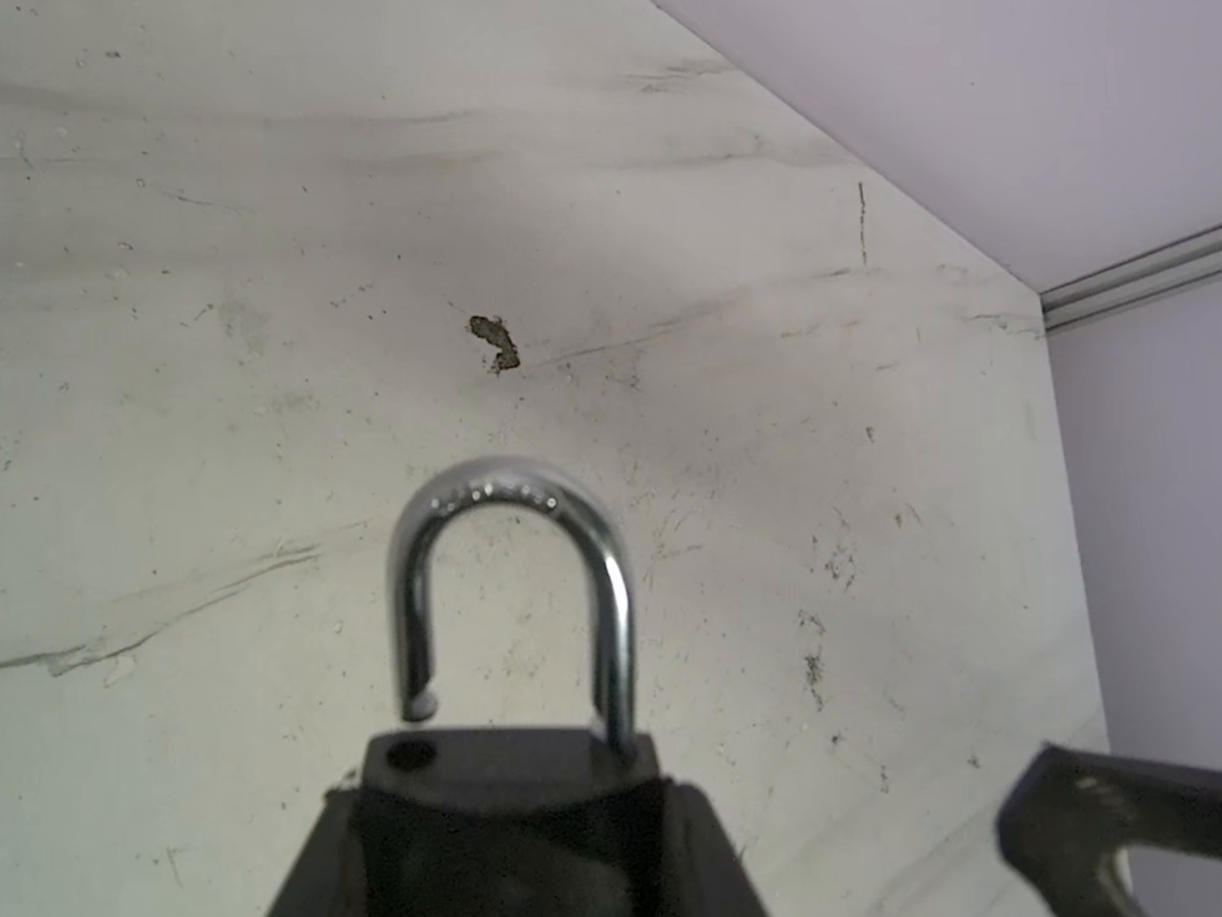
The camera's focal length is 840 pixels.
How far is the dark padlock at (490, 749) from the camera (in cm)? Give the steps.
Actual span ≈ 3.1 cm
Edge pixels: (368, 746), (655, 754)
Span in pixels = √((655 − 368)² + (754 − 746)²) = 287 px
Distance = focal length × actual span / span in pixels = 840 × 3.1 / 287 = 9.1 cm
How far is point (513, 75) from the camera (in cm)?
46.8
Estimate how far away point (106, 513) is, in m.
0.289
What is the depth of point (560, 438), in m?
0.414
